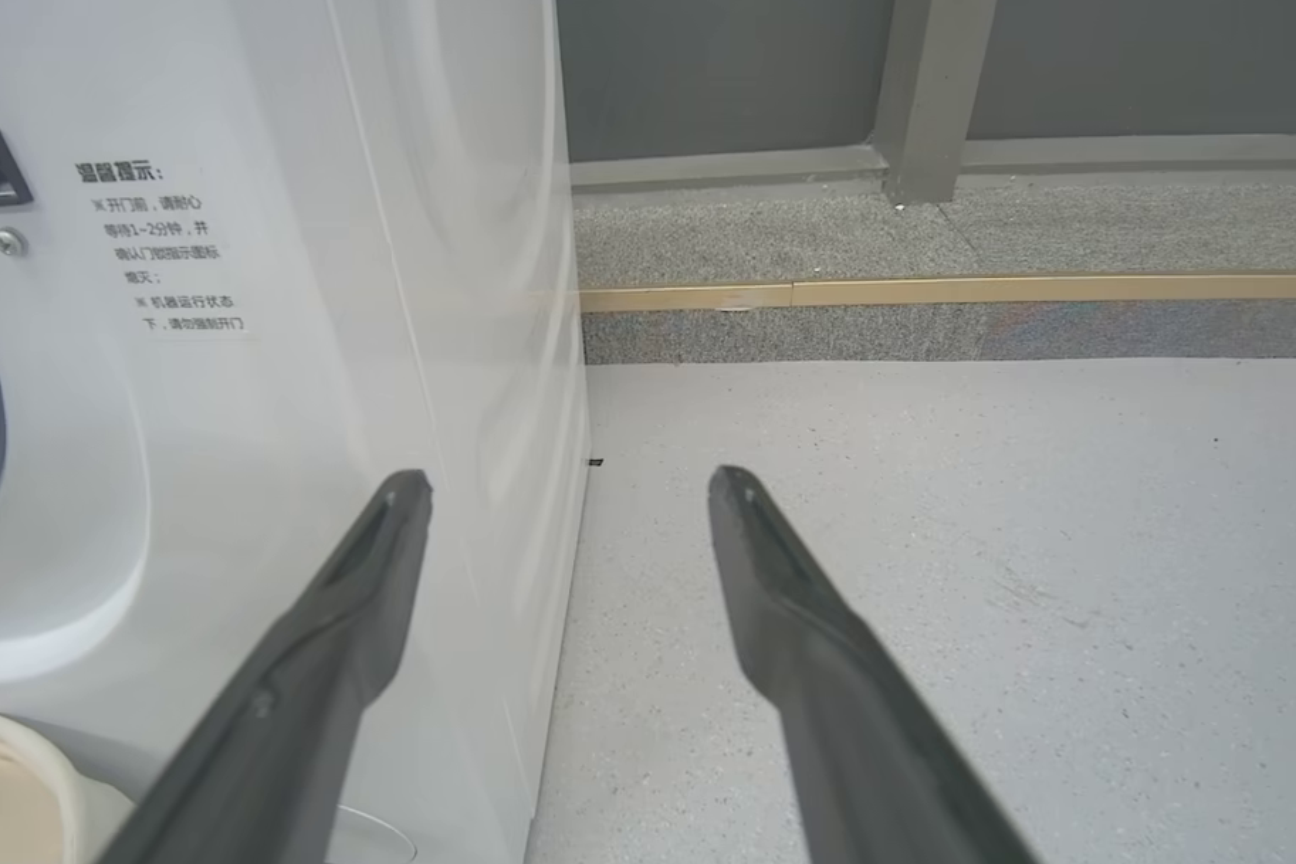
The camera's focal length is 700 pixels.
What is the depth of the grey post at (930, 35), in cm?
89.3
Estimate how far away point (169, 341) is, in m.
0.20
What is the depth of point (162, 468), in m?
0.23
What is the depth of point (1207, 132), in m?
0.99
